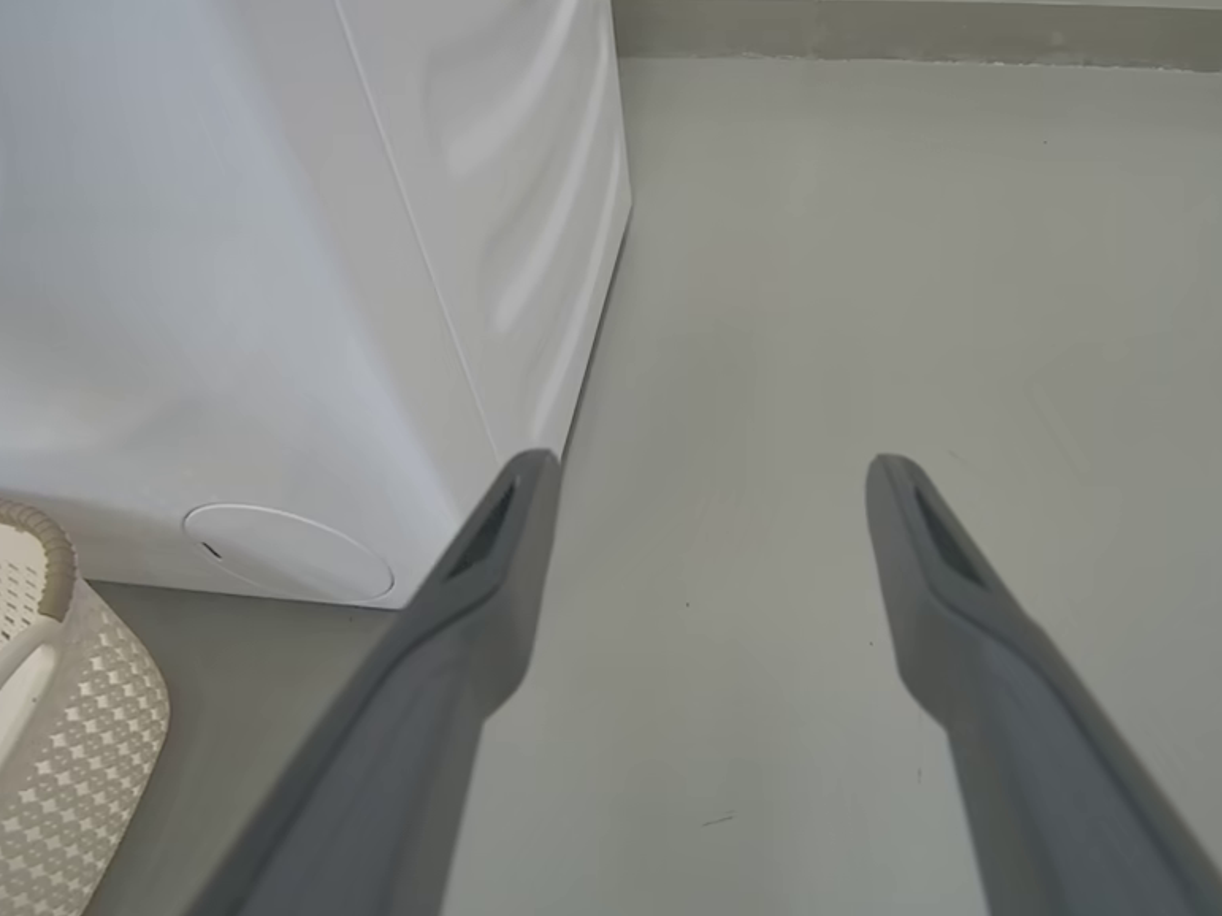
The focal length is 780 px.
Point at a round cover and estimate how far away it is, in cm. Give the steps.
Pixel: (282, 550)
Edges: (185, 522), (389, 590)
Size in the image = √((389 - 185)² + (590 - 522)²) = 215 px
True size ≈ 10.6 cm
Distance = focal length × true size / size in the image = 780 × 10.6 / 215 = 38.5 cm
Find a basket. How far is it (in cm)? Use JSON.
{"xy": [103, 713], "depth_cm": 35.0}
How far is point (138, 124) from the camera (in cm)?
20.6
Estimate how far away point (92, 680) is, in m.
0.341
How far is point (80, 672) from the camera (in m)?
0.332
